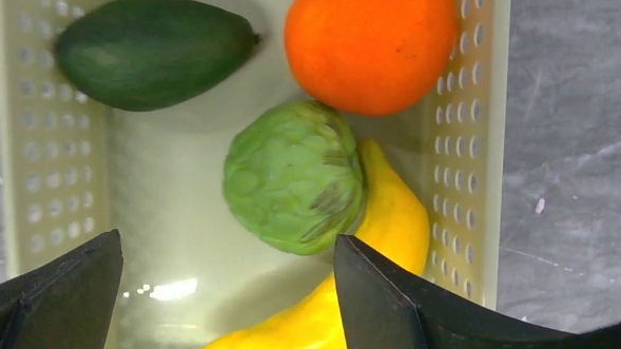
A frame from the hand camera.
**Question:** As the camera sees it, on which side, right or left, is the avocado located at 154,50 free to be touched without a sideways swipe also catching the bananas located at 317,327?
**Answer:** left

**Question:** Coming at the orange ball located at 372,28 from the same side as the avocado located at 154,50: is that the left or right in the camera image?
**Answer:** left

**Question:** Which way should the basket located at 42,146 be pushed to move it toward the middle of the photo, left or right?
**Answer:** right

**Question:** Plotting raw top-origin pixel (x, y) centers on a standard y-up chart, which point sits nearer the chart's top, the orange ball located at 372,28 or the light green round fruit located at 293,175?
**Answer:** the light green round fruit

